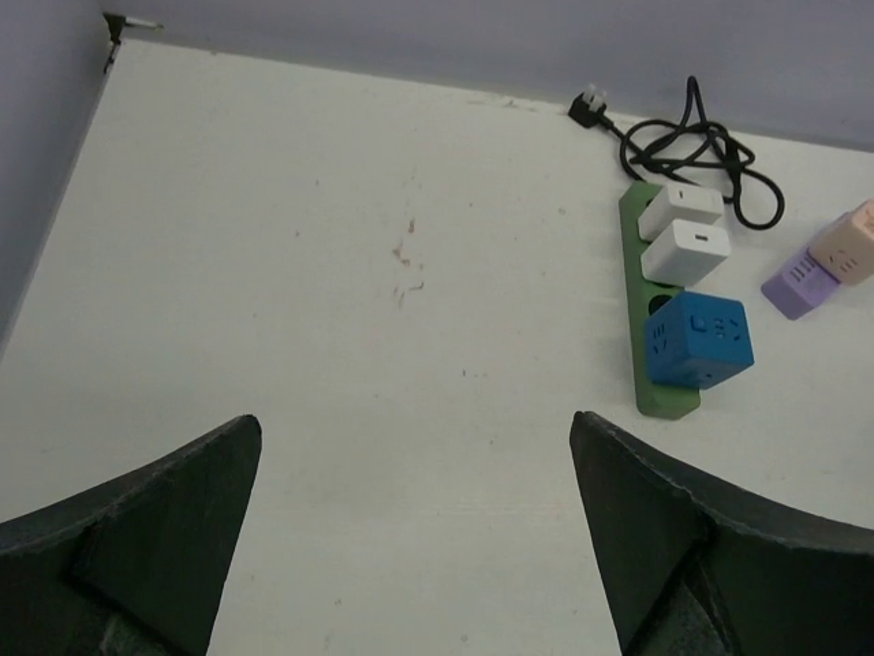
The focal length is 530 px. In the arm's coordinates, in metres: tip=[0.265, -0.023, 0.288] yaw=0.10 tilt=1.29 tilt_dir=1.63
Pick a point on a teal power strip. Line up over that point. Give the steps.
Teal power strip: pixel (663, 402)
Spot straight below the gripper: (370, 525)
Offset right in the image ≈ 0.240 m
Offset up in the image ≈ 0.101 m
Image right, in the arm's axes = (cos(yaw), sin(yaw)) = (cos(0.10), sin(0.10)) = (0.995, 0.100)
Image up, in the arm's axes = (-sin(yaw), cos(yaw)) = (-0.100, 0.995)
Move = offset right × image right + offset up × image up = 0.240 × (0.995, 0.100) + 0.101 × (-0.100, 0.995) = (0.229, 0.124) m
Goal = tip + move = (0.265, -0.023) + (0.229, 0.124) = (0.494, 0.101) m
Length of the move = √(0.229² + 0.124²) = 0.260 m
Lined up already (within 0.02 m)? 0.260 ≥ 0.02, so no
